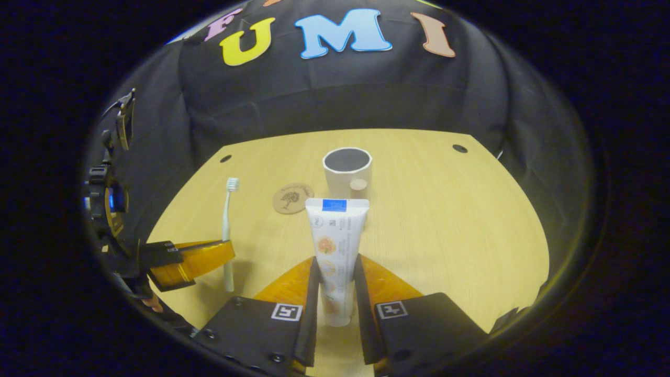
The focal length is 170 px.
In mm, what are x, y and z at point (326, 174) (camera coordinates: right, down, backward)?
(-13, -31, -250)

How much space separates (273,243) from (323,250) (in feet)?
0.62

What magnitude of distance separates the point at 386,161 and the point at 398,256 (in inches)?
10.43

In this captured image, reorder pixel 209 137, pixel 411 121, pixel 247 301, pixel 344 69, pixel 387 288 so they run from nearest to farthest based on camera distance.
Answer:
1. pixel 247 301
2. pixel 387 288
3. pixel 344 69
4. pixel 411 121
5. pixel 209 137

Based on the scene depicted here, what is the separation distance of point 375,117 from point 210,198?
668mm

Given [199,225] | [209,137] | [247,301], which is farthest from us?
[209,137]

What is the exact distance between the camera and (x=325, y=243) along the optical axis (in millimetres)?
109

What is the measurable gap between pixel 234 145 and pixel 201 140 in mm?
396

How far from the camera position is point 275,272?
0.22 m

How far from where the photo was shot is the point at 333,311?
0.13m

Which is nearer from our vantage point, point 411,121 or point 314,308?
point 314,308

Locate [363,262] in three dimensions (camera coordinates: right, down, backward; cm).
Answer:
(2.2, 6.4, -12.6)

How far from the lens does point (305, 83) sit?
1.755 feet

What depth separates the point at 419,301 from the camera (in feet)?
0.20

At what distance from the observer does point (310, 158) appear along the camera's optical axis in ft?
1.47

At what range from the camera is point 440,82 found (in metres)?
0.42

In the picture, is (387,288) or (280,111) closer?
(387,288)

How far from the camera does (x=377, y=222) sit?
0.27 metres

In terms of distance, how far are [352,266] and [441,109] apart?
29.17 inches

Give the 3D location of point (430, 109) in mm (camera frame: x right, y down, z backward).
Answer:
(387, -389, -528)

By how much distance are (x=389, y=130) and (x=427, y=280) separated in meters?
0.54

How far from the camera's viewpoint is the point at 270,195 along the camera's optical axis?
35.4 cm

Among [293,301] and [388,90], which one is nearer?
[293,301]
